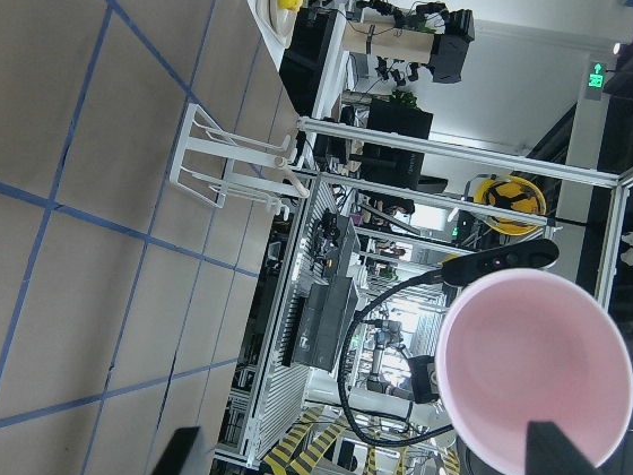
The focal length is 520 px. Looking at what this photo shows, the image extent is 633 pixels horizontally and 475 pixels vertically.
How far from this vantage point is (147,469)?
39.21 inches

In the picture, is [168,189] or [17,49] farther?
[168,189]

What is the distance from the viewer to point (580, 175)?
4.770ft

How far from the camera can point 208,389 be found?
1.272 meters

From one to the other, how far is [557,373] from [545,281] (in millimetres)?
55

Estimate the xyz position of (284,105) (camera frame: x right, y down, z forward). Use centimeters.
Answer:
(-8.4, -34.6, 138.3)

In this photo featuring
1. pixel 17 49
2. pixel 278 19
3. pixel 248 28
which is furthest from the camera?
pixel 278 19

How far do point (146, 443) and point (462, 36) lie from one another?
2.093 meters

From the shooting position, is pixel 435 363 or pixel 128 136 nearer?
pixel 435 363

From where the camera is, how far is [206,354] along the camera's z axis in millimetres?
1195

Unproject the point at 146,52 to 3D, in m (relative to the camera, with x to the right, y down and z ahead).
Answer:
(-0.221, -0.240, 0.688)

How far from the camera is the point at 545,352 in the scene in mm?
296

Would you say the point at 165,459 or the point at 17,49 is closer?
the point at 165,459

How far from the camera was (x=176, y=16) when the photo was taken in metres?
0.742

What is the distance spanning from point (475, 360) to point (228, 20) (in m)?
0.803

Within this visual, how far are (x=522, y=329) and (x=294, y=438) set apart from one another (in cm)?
246.4

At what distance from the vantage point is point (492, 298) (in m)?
0.296

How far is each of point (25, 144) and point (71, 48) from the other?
11.5cm

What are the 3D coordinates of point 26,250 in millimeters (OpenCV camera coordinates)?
(-302, 14, 549)

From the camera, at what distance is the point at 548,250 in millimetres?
383

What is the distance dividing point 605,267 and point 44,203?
1347mm

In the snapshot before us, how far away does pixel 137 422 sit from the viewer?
35.76 inches

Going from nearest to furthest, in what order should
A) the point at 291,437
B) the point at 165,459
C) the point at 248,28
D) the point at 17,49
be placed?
1. the point at 165,459
2. the point at 17,49
3. the point at 248,28
4. the point at 291,437
